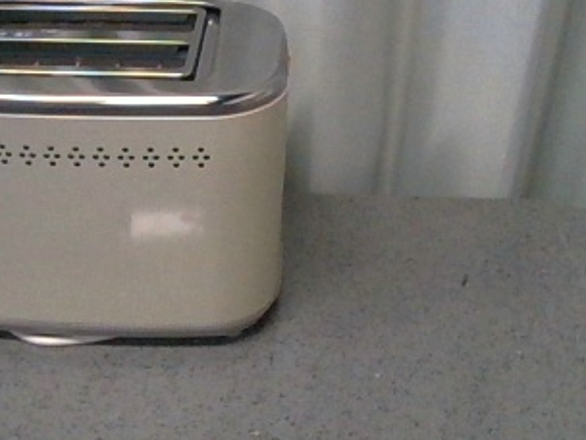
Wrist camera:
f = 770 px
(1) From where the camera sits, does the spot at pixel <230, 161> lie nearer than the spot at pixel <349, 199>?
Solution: Yep.
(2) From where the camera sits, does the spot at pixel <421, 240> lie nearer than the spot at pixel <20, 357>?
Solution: Nope.
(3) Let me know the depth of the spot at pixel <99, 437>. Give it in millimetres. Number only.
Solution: 432
